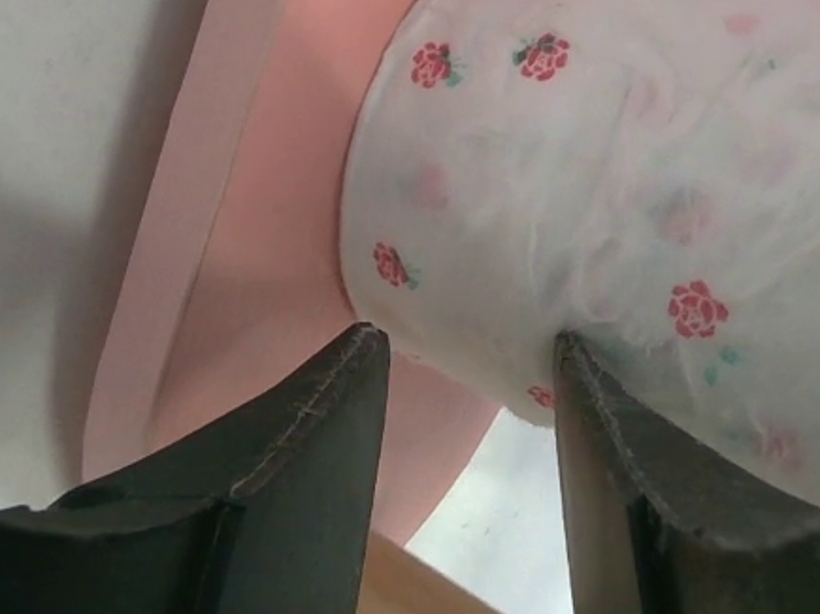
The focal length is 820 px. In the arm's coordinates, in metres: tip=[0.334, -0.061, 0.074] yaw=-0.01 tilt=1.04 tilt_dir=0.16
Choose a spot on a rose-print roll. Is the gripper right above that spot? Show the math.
Rose-print roll: at (707, 159)
Where the gripper would land: (296, 265)
Gap right in the image ≈ 0.028 m
Gap up in the image ≈ 0.035 m
Image right, in the arm's axes = (cos(yaw), sin(yaw)) = (cos(-0.01), sin(-0.01)) = (1.000, -0.010)
Image up, in the arm's axes = (-sin(yaw), cos(yaw)) = (0.010, 1.000)
Move = gap right × image right + gap up × image up = 0.028 × (1.000, -0.010) + 0.035 × (0.010, 1.000) = (0.028, 0.035) m
New position = tip + move = (0.334, -0.061) + (0.028, 0.035) = (0.362, -0.026) m
Distance to move = √(0.028² + 0.035²) = 0.045 m
Lined up (within 0.02 m)? 0.045 ≥ 0.02, so no
